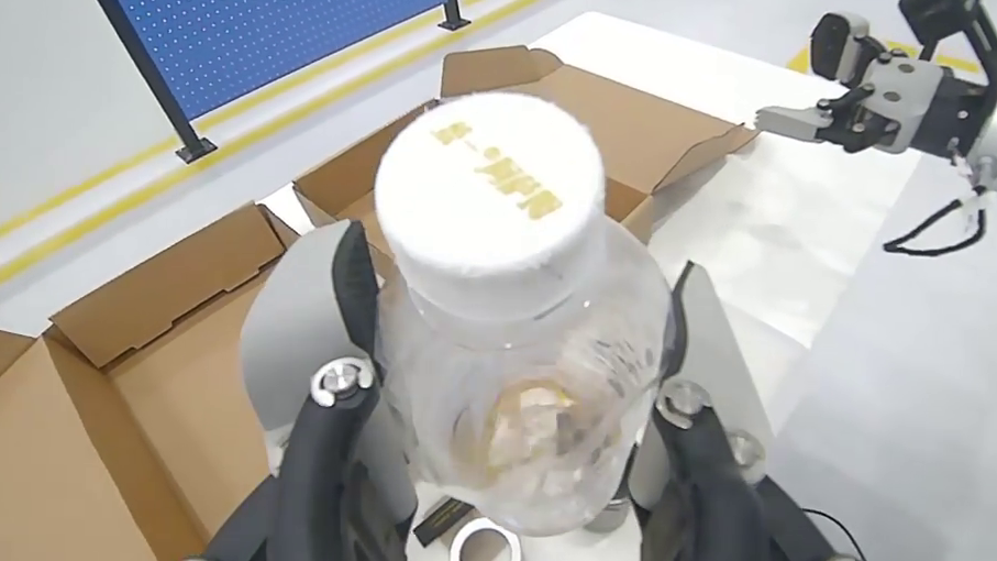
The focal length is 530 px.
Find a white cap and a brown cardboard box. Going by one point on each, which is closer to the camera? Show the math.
White cap: pixel (488, 196), depth ≈ 7.8 cm
Brown cardboard box: pixel (649, 139), depth ≈ 63.4 cm
Depths: 7.8 < 63.4
Answer: white cap
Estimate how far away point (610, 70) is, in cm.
81.6
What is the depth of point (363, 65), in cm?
269.5
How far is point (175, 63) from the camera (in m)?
2.017
